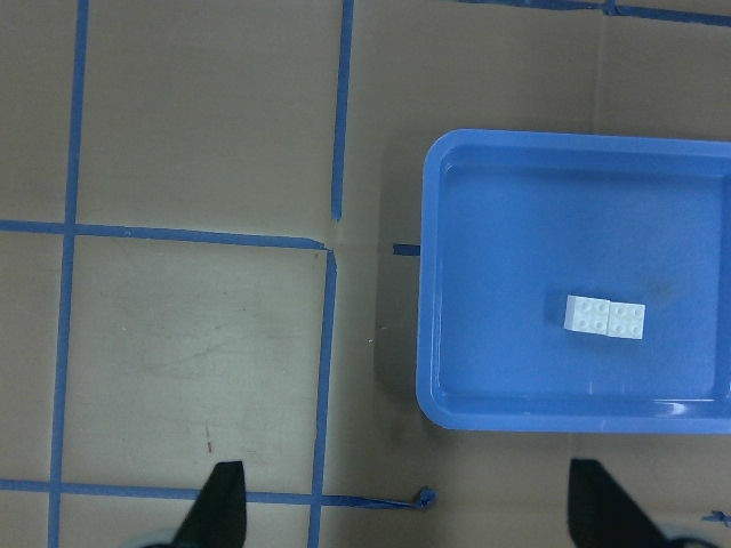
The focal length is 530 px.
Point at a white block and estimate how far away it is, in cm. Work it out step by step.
Position in the image: (587, 314)
Edge pixels: (565, 312), (608, 317)
Span in the image = sqrt((608 - 565)^2 + (317 - 312)^2) = 43 px
Physical span ≈ 3.8 cm
Distance = focal length * physical span / span in the image = 530 * 3.8 / 43 = 46.8 cm
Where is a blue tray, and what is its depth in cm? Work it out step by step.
Position in the image: (537, 217)
Edge pixels: (573, 431), (578, 135)
Span in the image = sqrt((578 - 573)^2 + (431 - 135)^2) = 296 px
Physical span ≈ 26.7 cm
Distance = focal length * physical span / span in the image = 530 * 26.7 / 296 = 47.8 cm
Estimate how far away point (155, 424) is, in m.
0.497
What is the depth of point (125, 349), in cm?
49.5
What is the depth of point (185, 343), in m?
0.497
